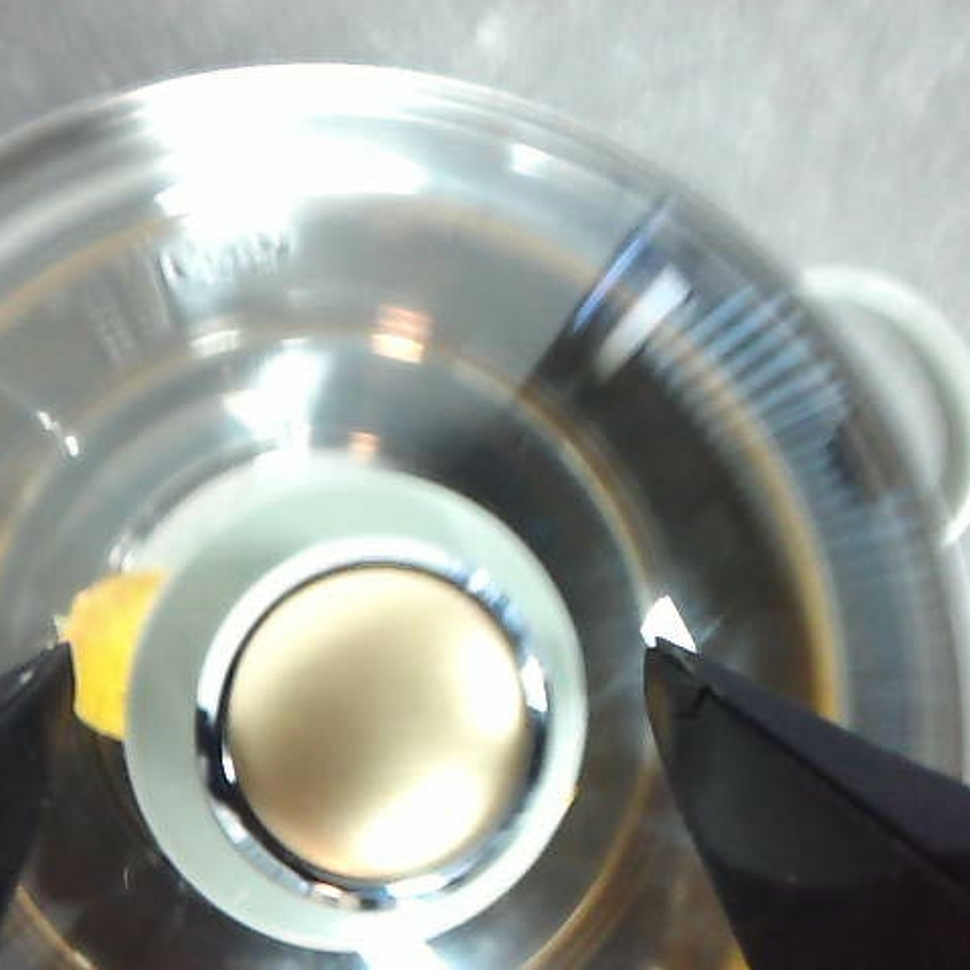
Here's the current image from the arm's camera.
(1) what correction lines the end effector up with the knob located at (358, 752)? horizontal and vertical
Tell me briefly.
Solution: Just 0.0 centimetres left and 0.4 centimetres down.
